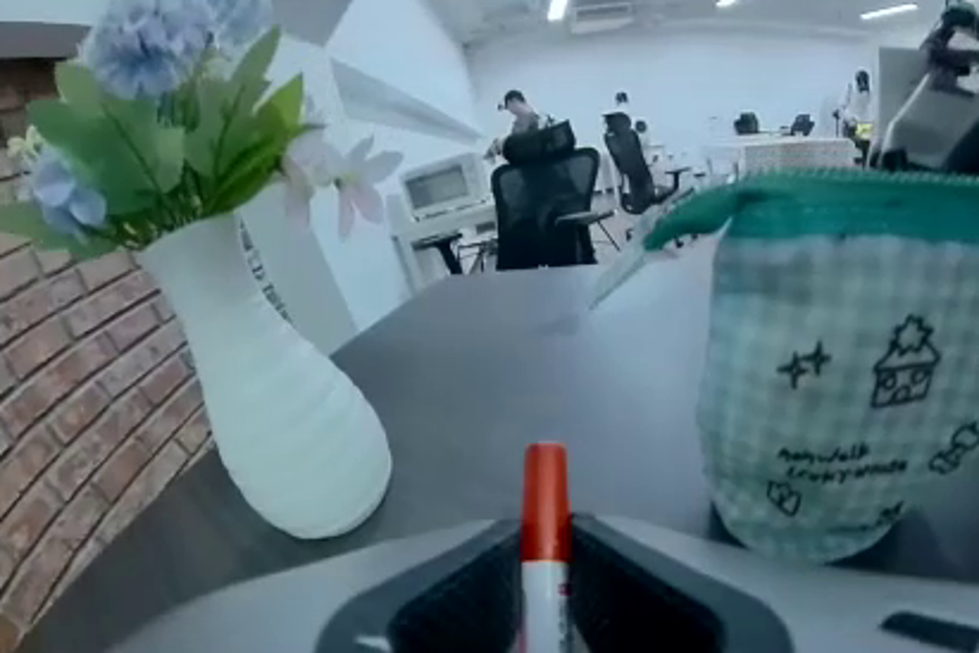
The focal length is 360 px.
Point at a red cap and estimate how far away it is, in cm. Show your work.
Location: (546, 494)
Endpoints: (545, 444), (545, 558)
Apparent span = 558 − 444 = 114 px
True span ≈ 3.5 cm
Depth = focal length × true span ÷ apparent span = 360 × 3.5 ÷ 114 = 11.1 cm
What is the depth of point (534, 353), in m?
0.36
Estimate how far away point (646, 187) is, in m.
2.80
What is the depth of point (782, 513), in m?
0.13
